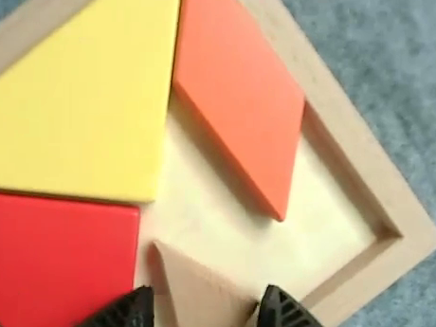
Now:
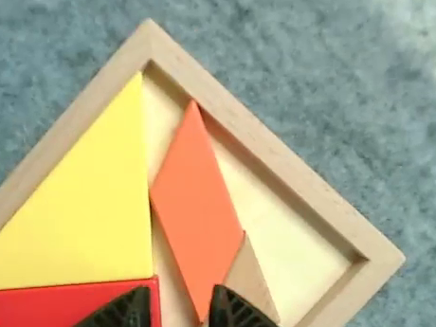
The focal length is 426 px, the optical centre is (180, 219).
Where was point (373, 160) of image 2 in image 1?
[412, 125]
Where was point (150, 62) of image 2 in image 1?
out of view
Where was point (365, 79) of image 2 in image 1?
[422, 23]
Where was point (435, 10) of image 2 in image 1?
out of view
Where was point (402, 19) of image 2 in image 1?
out of view
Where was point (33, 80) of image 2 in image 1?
out of view
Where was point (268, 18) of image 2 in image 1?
out of view
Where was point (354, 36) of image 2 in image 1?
out of view
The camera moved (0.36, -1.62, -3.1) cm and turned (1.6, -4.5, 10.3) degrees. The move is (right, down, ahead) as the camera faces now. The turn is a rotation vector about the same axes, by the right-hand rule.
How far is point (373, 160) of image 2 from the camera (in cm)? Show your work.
Same point in image 1: (412, 125)
Lens distortion: small
Corrected for the turn = (412, 125) rotated by (-1.6, 4.5, -10.3) degrees = (435, 89)
Shift in y = 89 − 160 = -71 px
Pixels from centre = 89 − 219 = -130 px
Depth = (focal length × move down − pixels from centre × move ahead) / shift = (426 × (-1.62) − (-130) × (-3.1)) / (-71) = (-690.12 − 403) / (-71) = -1093.12 / (-71) = 15.4 cm
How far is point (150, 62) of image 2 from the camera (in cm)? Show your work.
Same point in image 1: out of view, so can't triangulate
Estimated depth ≈ 14.2 cm
